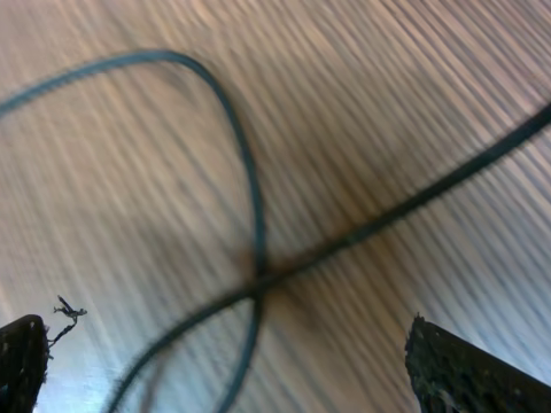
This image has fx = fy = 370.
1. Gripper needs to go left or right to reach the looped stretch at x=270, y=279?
That's right.
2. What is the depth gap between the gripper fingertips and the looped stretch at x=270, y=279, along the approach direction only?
0.047 m in the pointing direction.
